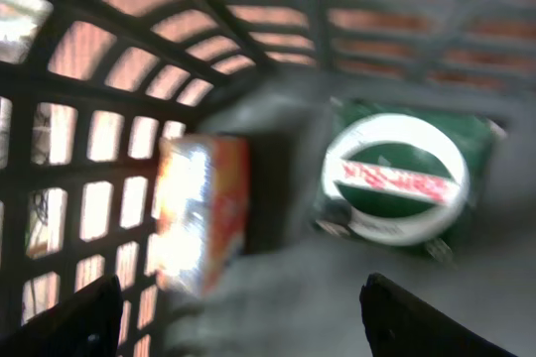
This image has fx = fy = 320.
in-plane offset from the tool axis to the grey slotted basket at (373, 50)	right 2.0 inches / up 2.5 inches
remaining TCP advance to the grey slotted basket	2.1 inches
